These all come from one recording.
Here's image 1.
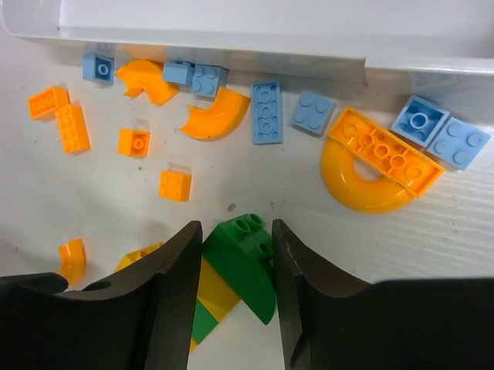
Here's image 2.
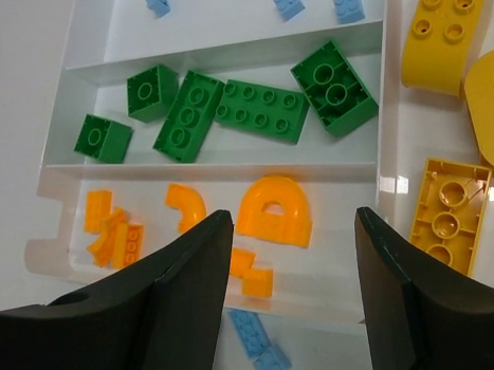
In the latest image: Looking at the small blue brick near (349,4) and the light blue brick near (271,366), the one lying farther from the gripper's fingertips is the small blue brick.
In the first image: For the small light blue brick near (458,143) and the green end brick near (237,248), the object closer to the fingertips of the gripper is the green end brick.
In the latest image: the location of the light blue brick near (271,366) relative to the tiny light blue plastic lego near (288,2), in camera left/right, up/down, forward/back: 0.8 cm left, 22.7 cm down and 4.3 cm back
